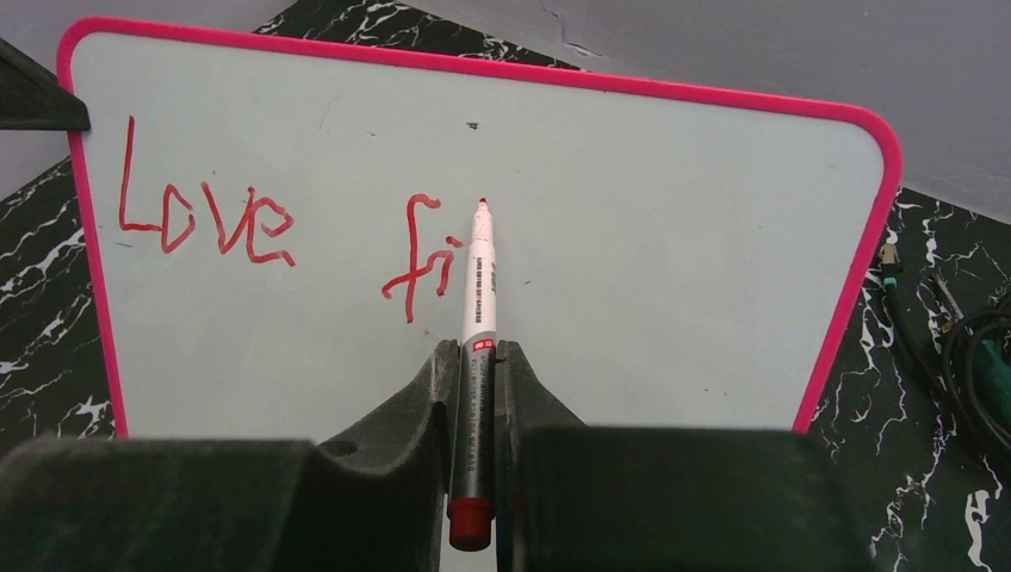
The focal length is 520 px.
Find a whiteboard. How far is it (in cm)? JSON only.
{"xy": [689, 199], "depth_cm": 20.3}
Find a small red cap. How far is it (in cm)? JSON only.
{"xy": [465, 541], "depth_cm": 9.5}
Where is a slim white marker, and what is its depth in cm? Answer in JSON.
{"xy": [478, 386], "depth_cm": 12.2}
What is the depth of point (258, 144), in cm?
22.3
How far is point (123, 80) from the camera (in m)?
0.223
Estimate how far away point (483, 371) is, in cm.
12.8
